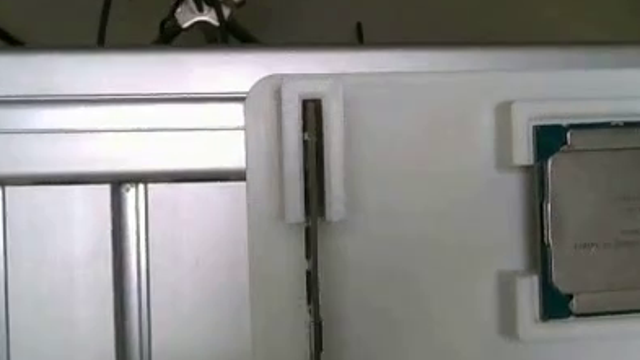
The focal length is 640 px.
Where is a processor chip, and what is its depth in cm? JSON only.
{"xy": [621, 214], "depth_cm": 16.9}
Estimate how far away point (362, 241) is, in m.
0.176
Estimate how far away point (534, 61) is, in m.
0.185
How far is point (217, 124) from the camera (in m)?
0.182
